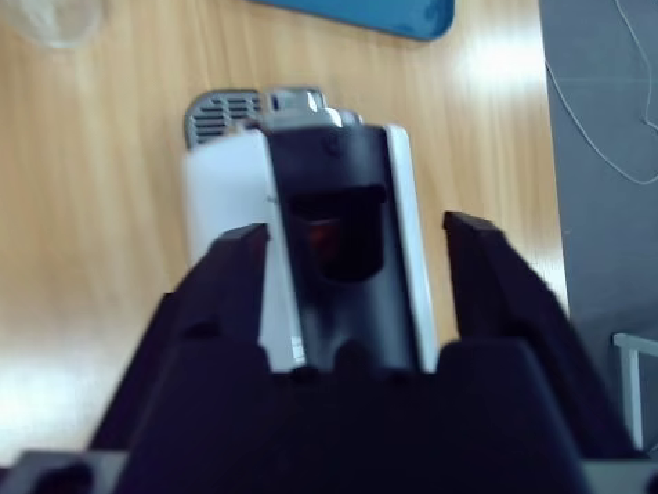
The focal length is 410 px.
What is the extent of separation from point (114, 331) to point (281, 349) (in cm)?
23.1

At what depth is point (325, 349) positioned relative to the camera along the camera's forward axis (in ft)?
0.511

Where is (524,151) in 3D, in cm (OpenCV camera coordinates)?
(22.6, -11.0, 46.2)

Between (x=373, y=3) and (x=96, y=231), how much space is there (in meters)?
0.320

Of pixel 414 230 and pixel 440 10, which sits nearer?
pixel 414 230

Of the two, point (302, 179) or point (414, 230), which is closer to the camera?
point (302, 179)

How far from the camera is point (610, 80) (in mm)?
1552

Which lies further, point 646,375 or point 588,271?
point 646,375

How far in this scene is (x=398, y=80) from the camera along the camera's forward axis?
1.329ft

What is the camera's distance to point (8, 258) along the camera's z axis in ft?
0.993

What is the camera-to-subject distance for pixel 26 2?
29.9 cm

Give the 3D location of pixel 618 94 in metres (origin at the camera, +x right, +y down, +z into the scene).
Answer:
(1.156, -0.608, 1.570)

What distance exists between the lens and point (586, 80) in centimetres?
151.0

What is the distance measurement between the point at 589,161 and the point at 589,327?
25.46 inches

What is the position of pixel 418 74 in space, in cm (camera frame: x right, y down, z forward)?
(9.1, -17.6, 41.2)

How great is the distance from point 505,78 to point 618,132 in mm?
1507

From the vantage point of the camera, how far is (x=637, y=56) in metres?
1.600

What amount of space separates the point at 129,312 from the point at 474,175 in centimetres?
35.8

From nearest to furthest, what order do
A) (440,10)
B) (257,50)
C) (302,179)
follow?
1. (302,179)
2. (257,50)
3. (440,10)

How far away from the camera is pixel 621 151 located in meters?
1.585

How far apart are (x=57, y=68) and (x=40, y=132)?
0.159 feet

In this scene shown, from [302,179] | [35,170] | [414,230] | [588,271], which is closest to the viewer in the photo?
[302,179]

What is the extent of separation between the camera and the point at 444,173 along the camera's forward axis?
0.427 metres
